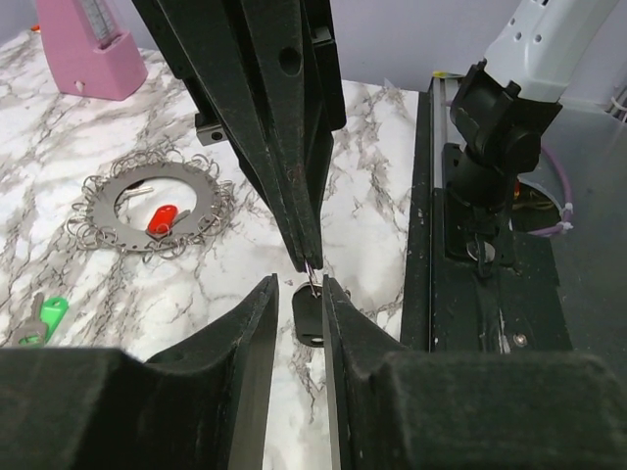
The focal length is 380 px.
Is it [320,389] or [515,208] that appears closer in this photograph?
[320,389]

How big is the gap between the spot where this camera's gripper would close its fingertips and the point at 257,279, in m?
0.223

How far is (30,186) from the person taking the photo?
42.9 cm

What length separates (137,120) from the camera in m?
0.523

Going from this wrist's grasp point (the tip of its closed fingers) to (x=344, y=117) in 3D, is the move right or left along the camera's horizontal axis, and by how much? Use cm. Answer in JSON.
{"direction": "right", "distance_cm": 2.1}

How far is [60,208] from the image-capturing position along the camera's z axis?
409mm

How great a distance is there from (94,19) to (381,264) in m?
0.495

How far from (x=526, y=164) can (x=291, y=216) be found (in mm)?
308

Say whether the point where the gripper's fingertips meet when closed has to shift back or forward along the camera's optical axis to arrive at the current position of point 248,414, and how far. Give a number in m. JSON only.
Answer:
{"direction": "back", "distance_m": 0.065}

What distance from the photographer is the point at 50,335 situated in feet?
1.034

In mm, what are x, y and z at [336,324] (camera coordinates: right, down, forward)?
(5, 21, 97)

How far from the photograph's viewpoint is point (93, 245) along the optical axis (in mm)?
380

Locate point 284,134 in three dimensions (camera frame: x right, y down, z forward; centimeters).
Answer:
(-1.2, -3.9, 14.4)

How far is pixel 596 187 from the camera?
48.4 centimetres

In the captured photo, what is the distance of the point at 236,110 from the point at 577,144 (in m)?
0.579

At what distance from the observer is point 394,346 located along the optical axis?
0.276ft

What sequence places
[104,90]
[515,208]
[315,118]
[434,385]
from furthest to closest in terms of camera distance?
[104,90] → [515,208] → [315,118] → [434,385]

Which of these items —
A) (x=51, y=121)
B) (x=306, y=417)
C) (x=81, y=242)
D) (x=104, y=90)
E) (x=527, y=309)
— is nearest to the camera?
(x=306, y=417)

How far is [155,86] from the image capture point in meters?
0.586

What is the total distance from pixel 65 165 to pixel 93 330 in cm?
24.0

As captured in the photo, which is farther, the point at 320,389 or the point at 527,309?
the point at 527,309

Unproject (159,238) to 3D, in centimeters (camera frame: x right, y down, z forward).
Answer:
(-15.7, -0.1, 38.3)

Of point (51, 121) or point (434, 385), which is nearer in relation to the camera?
point (434, 385)

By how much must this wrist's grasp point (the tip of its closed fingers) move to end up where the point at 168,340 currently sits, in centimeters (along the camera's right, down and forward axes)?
(-11.7, 6.6, 17.1)

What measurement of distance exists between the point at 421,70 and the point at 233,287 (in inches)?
20.33

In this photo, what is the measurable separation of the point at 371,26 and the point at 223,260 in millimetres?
473

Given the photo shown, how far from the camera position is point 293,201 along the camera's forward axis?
0.152 m
